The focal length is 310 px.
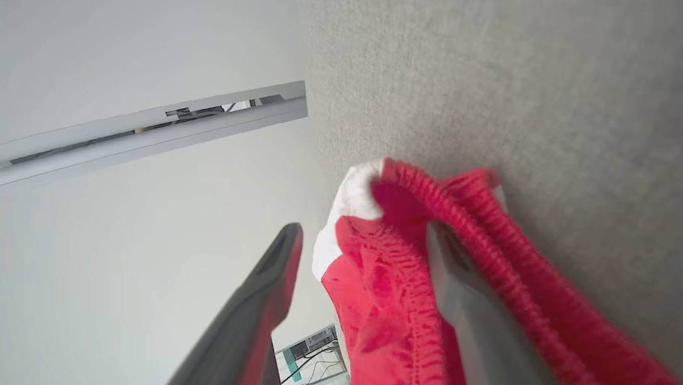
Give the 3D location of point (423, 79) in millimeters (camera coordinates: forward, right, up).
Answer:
(146, 40, 55)

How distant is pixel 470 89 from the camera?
117mm

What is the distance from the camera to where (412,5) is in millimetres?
140

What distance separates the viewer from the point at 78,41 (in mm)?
391

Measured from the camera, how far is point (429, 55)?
0.449ft

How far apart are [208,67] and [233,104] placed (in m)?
0.071

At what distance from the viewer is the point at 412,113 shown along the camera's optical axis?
16.3cm

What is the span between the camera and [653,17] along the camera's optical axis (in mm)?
59

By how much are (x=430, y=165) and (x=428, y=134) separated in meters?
0.016

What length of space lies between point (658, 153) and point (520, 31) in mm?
52

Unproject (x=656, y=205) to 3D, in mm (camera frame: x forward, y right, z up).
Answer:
(68, 76, -3)

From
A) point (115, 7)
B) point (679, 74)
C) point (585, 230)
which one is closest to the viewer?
point (679, 74)

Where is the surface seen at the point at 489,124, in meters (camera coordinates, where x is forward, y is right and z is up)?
(0.112, 0.056, 0.025)

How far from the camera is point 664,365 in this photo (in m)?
0.075

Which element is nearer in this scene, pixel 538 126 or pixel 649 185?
pixel 649 185

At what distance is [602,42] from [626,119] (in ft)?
0.066

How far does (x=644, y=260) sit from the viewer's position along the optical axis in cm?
7.4

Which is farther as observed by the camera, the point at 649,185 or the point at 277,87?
the point at 277,87

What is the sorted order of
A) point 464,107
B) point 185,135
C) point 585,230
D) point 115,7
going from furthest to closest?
point 185,135
point 115,7
point 464,107
point 585,230

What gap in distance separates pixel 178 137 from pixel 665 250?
59.0cm

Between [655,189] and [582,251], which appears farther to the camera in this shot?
[582,251]

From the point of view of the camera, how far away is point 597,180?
8.0 cm

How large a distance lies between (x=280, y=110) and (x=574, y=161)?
535 millimetres
